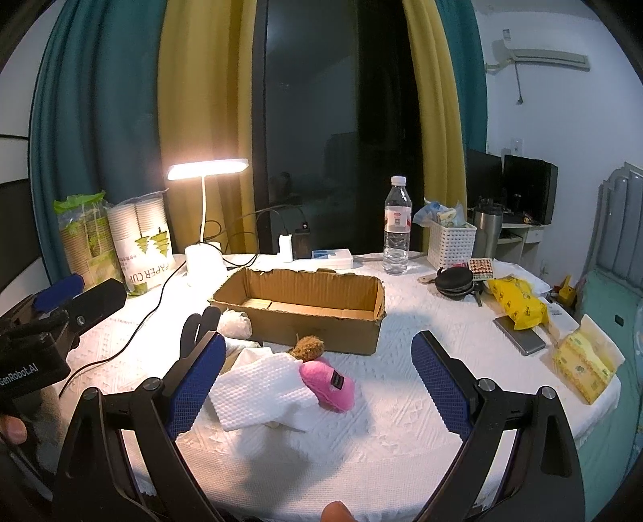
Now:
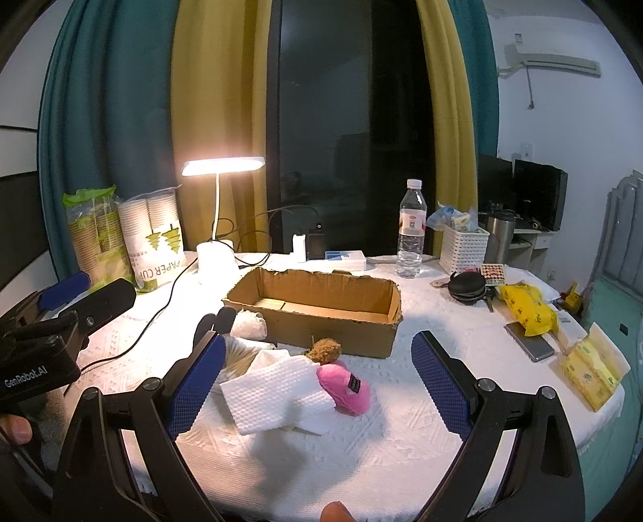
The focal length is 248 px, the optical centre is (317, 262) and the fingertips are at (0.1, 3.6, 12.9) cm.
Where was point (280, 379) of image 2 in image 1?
[262, 376]
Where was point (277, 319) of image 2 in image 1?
[262, 318]
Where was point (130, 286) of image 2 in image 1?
[120, 286]
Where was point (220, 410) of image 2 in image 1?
[206, 408]
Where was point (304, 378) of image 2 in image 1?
[286, 374]
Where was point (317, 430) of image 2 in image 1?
[301, 426]
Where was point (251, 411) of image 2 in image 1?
[234, 408]
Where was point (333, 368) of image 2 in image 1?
[316, 364]
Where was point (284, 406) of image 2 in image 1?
[267, 403]
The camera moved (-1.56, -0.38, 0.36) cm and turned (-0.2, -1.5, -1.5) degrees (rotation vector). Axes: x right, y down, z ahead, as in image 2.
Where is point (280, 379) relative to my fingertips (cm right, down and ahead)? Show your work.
Match in image 1: (262, 376)
Lens distortion: too large to triangulate
Estimated depth ≈ 22.6 cm
Right of the camera ≈ -3.8 cm
Down from the camera ≈ 11.7 cm
From the fingertips = (right, down, depth) − fingertips = (-3.8, 11.7, 22.6) − (0.1, 3.6, 12.9) = (-3.9, 8.1, 9.7) cm
Would the fingertips close on that exact spot? no
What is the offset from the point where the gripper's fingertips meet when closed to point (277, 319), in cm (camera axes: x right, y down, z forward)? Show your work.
Match in image 1: (262, 318)
Lens distortion: too large to triangulate
Estimated depth ≈ 33.6 cm
Right of the camera ≈ -5.5 cm
Down from the camera ≈ 7.9 cm
From the fingertips = (right, down, depth) − fingertips = (-5.5, 7.9, 33.6) − (0.1, 3.6, 12.9) = (-5.6, 4.3, 20.7) cm
Would the fingertips close on that exact spot? no
